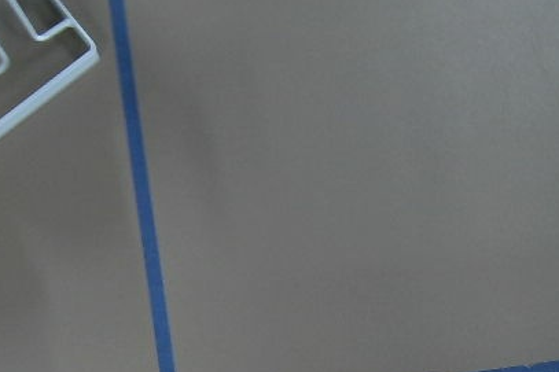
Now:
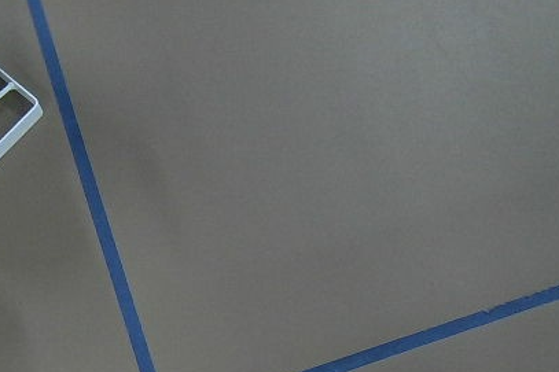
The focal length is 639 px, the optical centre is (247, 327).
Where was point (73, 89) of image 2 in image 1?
[138, 38]
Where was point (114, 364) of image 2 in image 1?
[133, 349]
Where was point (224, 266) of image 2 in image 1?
[265, 267]
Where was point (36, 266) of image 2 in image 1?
[68, 229]
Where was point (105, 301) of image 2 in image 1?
[134, 280]
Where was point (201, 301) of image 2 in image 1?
[234, 299]
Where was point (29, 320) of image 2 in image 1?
[52, 286]
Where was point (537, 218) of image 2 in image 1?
out of view
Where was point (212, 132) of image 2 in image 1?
[280, 115]
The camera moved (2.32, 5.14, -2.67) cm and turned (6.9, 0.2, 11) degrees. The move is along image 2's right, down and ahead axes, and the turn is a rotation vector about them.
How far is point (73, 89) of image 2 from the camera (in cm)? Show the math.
Match in image 1: (138, 38)
Lens distortion: small
Without the rotation = (138, 38) rotated by (-6.9, -0.2, -11) degrees = (97, 150)
Disparity in y = 150 - 89 = 61 px
Pixels from centre = 150 - 327 = -177 px
Depth = (focal length * move down - pixels from centre * move ahead) / disparity = (639 * 5.14 - (-177) * (-2.67)) / 61 = (3284.46 - 472.59) / 61 = 2811.87 / 61 = 46.1 cm
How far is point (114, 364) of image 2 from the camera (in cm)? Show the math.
Match in image 1: (133, 349)
Lens distortion: small
Without the rotation = (133, 349) rotated by (-6.9, -0.2, -11) degrees = (143, 448)
Disparity in y = 448 - 364 = 84 px
Pixels from centre = 448 - 327 = 121 px
Depth = (focal length * move down - pixels from centre * move ahead) / disparity = (639 * 5.14 - 121 * (-2.67)) / 84 = (3284.46 - (-323.07)) / 84 = 3607.53 / 84 = 42.9 cm
